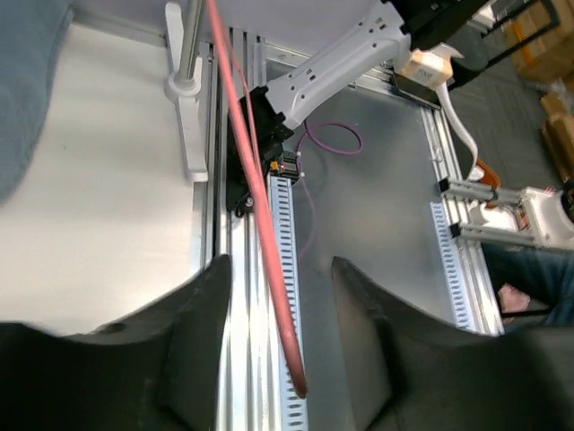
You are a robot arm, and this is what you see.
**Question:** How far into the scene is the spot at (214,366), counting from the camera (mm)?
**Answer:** The depth is 109 mm.

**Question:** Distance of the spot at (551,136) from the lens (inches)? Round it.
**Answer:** 109 in, roughly.

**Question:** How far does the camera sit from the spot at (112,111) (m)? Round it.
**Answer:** I'd say 0.55 m.

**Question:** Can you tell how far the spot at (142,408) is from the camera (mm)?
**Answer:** Depth: 60 mm.

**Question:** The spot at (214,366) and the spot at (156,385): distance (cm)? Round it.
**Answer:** It's about 5 cm.

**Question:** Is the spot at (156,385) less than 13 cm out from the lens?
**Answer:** Yes

